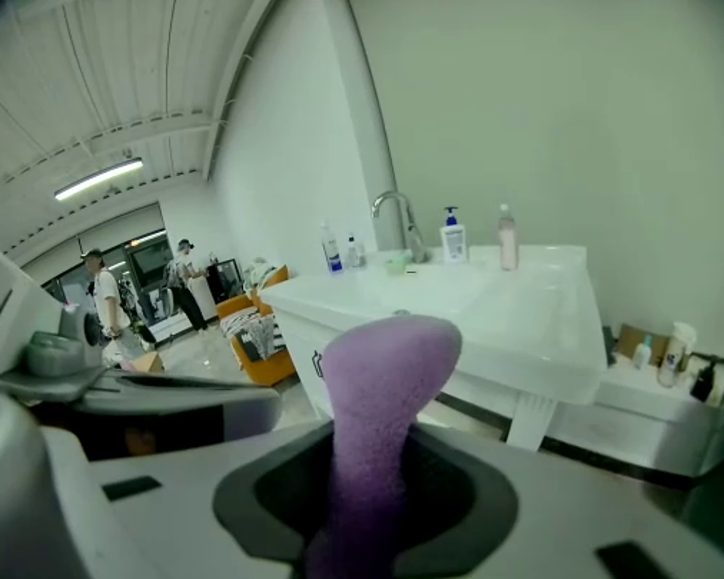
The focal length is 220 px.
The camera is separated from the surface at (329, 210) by 1141 mm.
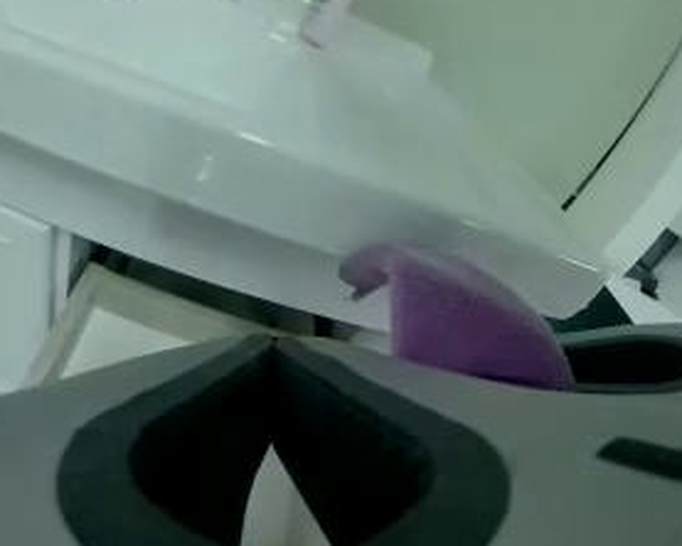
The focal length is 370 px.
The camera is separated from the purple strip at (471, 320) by 133 mm.
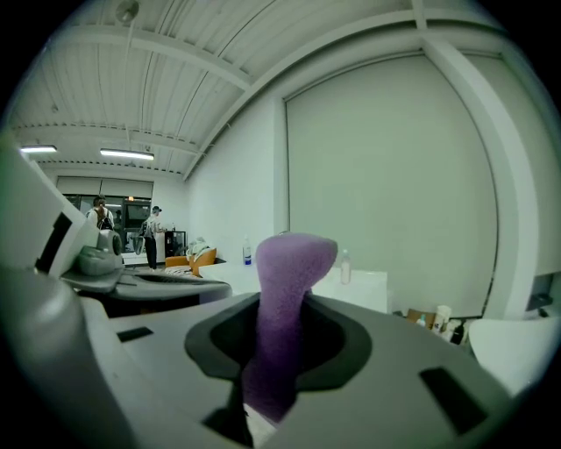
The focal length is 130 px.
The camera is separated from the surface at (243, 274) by 755 mm.
